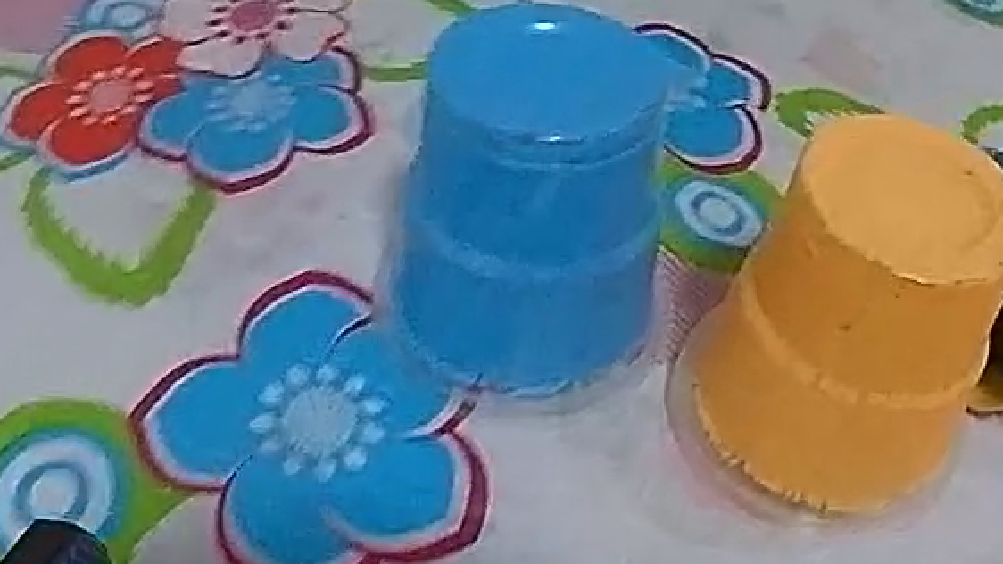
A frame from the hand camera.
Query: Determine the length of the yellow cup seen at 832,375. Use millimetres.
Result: 91 millimetres
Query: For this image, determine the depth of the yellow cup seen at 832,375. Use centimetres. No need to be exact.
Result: 22 centimetres
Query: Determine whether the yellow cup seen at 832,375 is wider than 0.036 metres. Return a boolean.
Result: true
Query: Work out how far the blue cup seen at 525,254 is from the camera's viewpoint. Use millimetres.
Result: 240 millimetres
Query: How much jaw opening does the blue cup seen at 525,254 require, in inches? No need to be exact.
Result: 2 inches
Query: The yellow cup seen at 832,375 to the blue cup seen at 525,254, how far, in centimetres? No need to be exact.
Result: 7 centimetres
